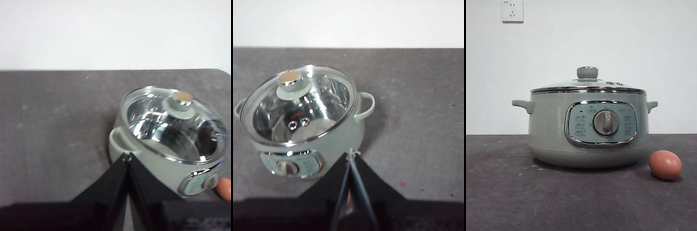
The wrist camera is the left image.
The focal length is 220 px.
**Question:** How far must the fingertips go to be at the egg at (228, 189) in cm? Roughly is fine.
**Answer:** about 44 cm

**Question:** What advance is still needed to bring the fingertips level with the pot at (162, 159) in cm? Roughly is fine.
**Answer:** about 21 cm

**Question:** Which way should I jog the tool to line it up with the pot at (162, 159), left or right?
**Answer:** right

